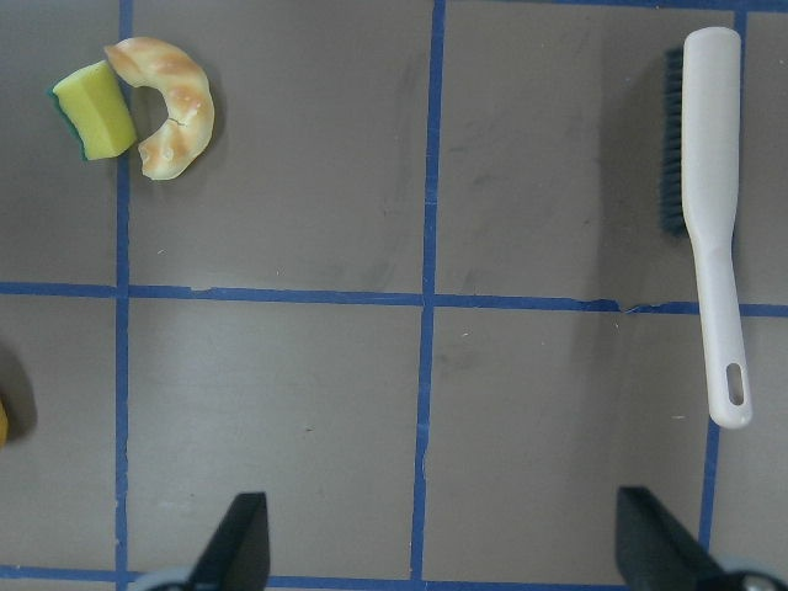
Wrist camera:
To look directly at the handle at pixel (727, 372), should a person sharing the camera's viewpoint turn right or left? -> right
Would moving the gripper right in the camera's view bring it closer to the handle? -> yes
